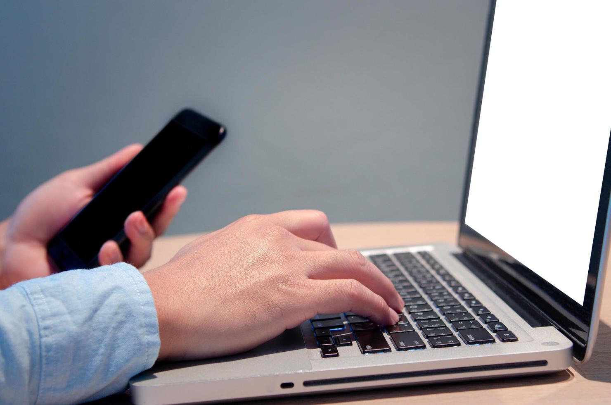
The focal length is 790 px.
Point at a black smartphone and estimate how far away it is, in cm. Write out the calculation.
Pixel: (136, 189)
Endpoints: (57, 265), (209, 119)
Size in pixels = √((209 - 57)² + (265 - 119)²) = 211 px
Physical size ≈ 15.1 cm
Distance from the camera = focal length · physical size / size in pixels = 790 · 15.1 / 211 = 56.5 cm
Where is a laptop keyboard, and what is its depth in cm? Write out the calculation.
Pixel: (418, 314)
Endpoints: (312, 325), (484, 306)
Size in pixels = √((484 - 312)² + (325 - 306)²) = 173 px
Physical size ≈ 9.0 cm
Distance from the camera = focal length · physical size / size in pixels = 790 · 9.0 / 173 = 41.1 cm
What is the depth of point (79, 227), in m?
0.575
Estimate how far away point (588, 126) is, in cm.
38.8
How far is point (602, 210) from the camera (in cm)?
36.9
